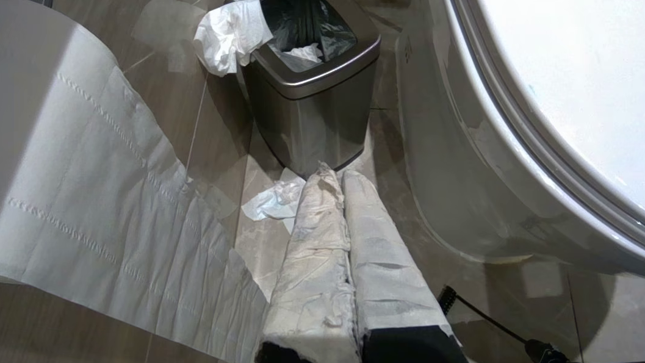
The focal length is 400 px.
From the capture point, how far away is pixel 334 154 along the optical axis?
28.24 inches

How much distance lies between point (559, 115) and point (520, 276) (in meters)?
0.461

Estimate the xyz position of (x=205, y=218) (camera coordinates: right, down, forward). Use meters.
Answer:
(-0.086, 0.027, 0.285)

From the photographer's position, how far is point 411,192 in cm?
76.8

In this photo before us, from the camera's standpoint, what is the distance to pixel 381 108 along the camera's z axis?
33.99 inches

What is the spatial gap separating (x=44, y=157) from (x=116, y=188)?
43 millimetres

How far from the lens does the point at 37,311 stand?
0.242m

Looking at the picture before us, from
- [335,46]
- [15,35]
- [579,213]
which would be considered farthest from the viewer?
[335,46]

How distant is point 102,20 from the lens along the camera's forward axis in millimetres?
311

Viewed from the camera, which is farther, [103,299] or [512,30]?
[512,30]

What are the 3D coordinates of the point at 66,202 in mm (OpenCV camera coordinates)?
(-101, 8, 149)

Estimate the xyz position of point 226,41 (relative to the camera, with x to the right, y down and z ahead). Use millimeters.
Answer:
(-133, -192, 544)

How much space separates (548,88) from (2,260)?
371 millimetres

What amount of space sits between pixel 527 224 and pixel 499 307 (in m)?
0.350

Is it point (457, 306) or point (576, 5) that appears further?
point (457, 306)

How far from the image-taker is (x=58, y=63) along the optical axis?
145 mm

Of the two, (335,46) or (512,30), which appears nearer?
(512,30)

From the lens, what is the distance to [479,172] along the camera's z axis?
0.422m

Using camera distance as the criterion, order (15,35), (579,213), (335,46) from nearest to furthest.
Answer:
(15,35), (579,213), (335,46)

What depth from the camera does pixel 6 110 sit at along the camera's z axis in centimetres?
13.3

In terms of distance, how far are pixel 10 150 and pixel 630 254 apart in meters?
0.392

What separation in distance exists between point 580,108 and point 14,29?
0.366 m

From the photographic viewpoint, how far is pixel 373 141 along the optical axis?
32.52 inches
